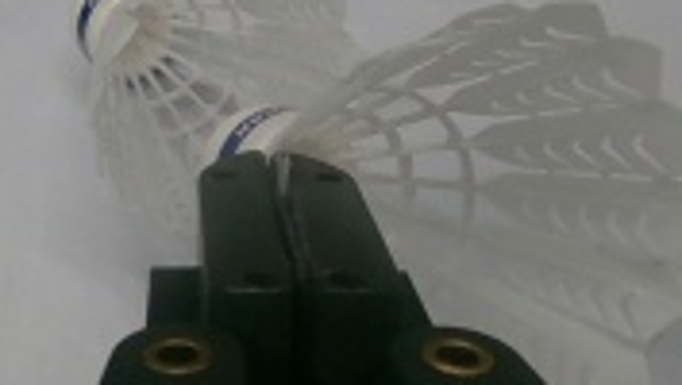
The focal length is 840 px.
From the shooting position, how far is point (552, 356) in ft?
0.445

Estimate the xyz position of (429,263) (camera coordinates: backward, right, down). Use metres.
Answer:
(-0.148, 0.014, 0.012)

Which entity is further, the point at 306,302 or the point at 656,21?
the point at 656,21

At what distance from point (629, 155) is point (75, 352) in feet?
0.387

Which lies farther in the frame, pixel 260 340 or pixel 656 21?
pixel 656 21

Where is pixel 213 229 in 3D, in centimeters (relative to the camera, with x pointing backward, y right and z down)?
(-9.4, -1.5, 0.4)

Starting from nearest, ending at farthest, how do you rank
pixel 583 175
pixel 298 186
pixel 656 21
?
pixel 298 186 < pixel 583 175 < pixel 656 21

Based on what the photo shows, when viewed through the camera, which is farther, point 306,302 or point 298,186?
point 298,186

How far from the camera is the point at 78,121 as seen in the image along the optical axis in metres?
0.218

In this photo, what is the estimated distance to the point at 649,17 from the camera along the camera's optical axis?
8.34 inches

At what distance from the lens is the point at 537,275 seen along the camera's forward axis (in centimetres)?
14.3

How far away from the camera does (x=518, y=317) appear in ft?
0.462

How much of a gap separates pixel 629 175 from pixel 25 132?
154 millimetres

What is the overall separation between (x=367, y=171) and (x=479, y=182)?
0.019m

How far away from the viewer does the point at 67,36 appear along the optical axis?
0.780 ft

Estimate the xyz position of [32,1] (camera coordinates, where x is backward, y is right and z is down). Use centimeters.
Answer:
(-24.9, -9.6, -5.9)

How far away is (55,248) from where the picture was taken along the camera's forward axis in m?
0.195

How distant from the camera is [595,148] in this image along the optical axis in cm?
14.0

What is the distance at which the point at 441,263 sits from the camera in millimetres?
148

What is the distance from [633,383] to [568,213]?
0.091ft

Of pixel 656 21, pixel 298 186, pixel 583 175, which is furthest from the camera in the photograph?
pixel 656 21

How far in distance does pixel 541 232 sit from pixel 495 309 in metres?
0.015
